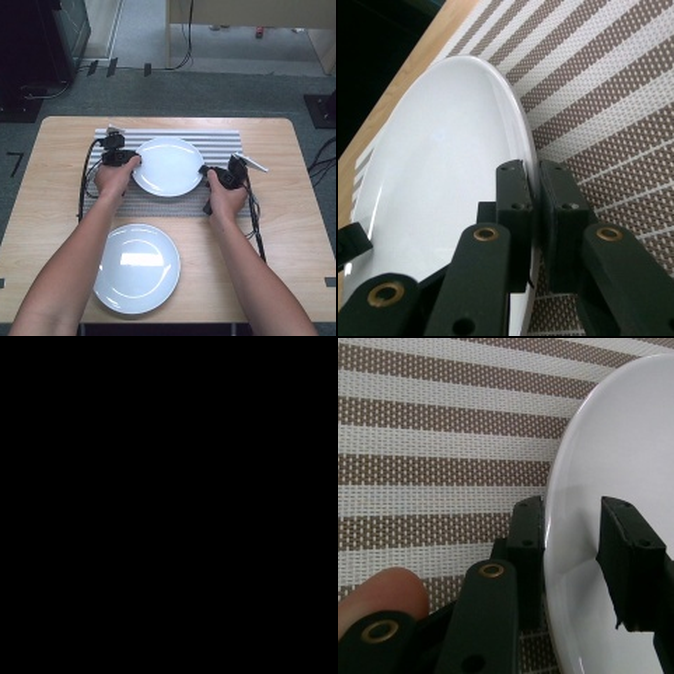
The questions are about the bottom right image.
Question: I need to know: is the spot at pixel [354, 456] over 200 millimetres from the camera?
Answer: No.

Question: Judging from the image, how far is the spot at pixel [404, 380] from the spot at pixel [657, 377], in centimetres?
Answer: 10.4 centimetres.

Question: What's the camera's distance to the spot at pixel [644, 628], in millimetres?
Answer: 72 millimetres.

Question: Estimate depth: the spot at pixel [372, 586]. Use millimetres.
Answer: 82 millimetres.

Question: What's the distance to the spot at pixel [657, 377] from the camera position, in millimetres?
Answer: 120 millimetres.

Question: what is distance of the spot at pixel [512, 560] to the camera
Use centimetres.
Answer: 7.6 centimetres.

